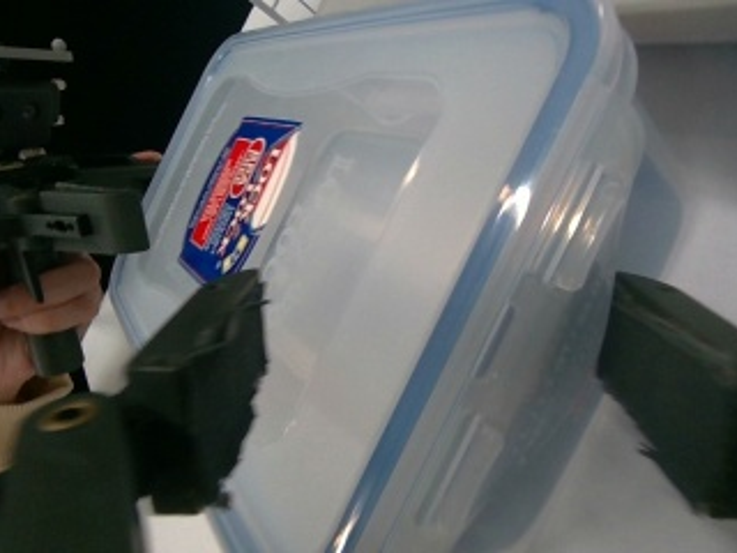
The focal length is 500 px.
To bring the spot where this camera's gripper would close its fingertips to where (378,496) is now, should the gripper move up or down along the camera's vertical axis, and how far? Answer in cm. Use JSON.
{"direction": "down", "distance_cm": 2.8}

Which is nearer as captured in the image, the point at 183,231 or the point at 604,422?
the point at 604,422

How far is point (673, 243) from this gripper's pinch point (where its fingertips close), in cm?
6.3

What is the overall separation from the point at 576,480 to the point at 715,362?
7.1cm

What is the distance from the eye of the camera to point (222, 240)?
14.9 centimetres

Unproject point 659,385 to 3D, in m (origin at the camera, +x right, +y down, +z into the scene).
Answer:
(0.043, 0.016, 0.072)

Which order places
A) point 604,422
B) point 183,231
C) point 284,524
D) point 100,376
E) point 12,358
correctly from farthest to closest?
point 100,376 → point 12,358 → point 183,231 → point 604,422 → point 284,524

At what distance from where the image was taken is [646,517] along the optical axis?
0.107m

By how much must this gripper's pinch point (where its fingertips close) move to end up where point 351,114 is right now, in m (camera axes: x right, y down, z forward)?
(-0.018, -0.045, 0.007)

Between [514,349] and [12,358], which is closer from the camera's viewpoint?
[514,349]

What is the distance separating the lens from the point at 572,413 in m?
0.118

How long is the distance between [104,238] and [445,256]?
0.494ft

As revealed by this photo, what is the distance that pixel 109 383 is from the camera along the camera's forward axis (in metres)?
0.370

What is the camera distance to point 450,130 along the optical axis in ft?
0.306

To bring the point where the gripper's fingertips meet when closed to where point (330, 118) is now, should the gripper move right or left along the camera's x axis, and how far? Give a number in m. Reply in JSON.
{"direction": "left", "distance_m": 0.023}

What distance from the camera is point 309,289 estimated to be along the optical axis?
4.35 inches

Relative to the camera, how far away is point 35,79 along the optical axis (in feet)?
0.801

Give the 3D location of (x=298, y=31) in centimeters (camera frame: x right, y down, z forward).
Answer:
(-2.1, -7.5, 15.3)

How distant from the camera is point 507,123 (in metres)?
0.084

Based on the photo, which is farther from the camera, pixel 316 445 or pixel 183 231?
pixel 183 231

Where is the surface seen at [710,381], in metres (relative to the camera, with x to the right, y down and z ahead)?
(0.044, 0.013, 0.061)

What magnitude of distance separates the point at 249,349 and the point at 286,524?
0.036m

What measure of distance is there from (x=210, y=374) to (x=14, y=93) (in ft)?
0.771

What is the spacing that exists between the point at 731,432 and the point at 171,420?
0.231 ft

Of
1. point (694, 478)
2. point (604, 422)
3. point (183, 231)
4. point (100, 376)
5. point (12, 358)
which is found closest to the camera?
point (694, 478)

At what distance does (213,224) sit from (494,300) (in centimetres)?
10.6

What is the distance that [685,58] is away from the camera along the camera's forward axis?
131mm
